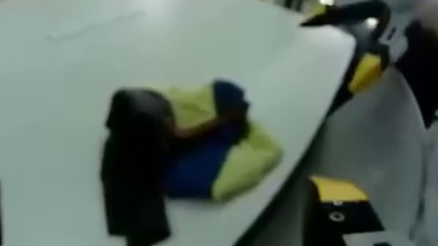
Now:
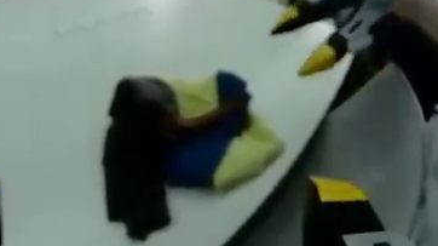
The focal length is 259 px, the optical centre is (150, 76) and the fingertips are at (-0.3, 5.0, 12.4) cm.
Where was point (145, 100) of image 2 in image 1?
[141, 112]
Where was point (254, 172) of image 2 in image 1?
[253, 181]
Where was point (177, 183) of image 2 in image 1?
[175, 195]
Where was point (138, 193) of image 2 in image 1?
[137, 205]
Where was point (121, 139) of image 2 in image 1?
[118, 152]
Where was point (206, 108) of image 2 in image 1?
[203, 117]
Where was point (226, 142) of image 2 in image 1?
[225, 151]
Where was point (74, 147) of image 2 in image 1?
[71, 158]
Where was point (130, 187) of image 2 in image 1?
[128, 199]
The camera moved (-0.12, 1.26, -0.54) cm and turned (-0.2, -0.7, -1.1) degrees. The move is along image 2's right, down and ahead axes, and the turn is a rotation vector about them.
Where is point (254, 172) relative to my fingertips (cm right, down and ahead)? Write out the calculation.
Same point in image 1: (253, 181)
Lens distortion: too large to triangulate
Depth by eye ≈ 29.5 cm
Right of the camera ≈ 13.2 cm
Down from the camera ≈ 12.2 cm
From the fingertips = (right, down, depth) − fingertips = (13.2, 12.2, 29.5) − (-0.3, 5.0, 12.4) = (13.5, 7.2, 17.1) cm
Is that point where the fingertips would close? no
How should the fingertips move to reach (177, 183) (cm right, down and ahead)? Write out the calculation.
Same point in image 1: (175, 195)
Lens distortion: too large to triangulate
Depth by eye ≈ 28.5 cm
Right of the camera ≈ 3.1 cm
Down from the camera ≈ 12.5 cm
From the fingertips = (right, down, depth) − fingertips = (3.1, 12.5, 28.5) − (-0.3, 5.0, 12.4) = (3.4, 7.5, 16.1) cm
Is that point where the fingertips would close? no
